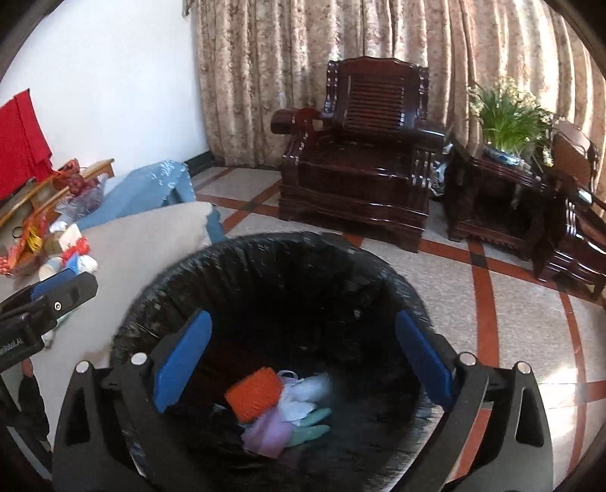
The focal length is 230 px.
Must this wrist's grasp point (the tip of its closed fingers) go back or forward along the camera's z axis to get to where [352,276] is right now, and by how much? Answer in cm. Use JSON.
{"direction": "forward", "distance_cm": 14.2}

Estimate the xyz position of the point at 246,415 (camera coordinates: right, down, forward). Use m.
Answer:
(-0.099, 0.290, 0.317)

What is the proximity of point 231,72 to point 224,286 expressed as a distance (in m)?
2.23

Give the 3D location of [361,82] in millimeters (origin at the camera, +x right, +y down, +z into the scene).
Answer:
(391, -1123, 1246)

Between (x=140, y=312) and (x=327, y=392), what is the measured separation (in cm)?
31.3

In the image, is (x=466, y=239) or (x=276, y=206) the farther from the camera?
(x=276, y=206)

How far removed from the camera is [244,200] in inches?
62.87

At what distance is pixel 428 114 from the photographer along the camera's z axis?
4.101 ft

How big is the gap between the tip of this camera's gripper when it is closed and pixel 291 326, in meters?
0.25

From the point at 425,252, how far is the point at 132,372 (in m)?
1.20

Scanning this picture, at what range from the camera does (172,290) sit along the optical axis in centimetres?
26.6

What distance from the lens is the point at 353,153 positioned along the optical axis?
4.066 feet

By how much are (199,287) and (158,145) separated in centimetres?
224.8

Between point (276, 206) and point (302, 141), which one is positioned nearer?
point (302, 141)

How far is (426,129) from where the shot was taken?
74.8 cm

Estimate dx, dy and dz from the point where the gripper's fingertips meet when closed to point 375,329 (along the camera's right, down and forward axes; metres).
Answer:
(0.083, 0.059, 0.125)

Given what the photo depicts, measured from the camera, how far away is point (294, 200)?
123.9cm

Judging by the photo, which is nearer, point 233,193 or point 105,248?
point 105,248

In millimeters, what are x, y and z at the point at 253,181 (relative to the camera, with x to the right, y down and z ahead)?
(-424, -567, 1880)

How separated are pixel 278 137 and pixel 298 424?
2.04m

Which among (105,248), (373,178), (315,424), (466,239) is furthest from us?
(466,239)

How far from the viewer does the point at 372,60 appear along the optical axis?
44.55 inches

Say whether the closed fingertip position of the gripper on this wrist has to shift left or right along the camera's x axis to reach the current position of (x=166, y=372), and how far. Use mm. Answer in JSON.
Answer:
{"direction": "left", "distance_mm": 48}

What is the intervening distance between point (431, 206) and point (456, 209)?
0.38 metres

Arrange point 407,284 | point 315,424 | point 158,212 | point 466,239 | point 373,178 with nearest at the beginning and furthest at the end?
point 407,284 < point 315,424 < point 158,212 < point 373,178 < point 466,239

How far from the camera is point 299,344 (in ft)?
1.22

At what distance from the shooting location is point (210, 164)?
2.37 metres
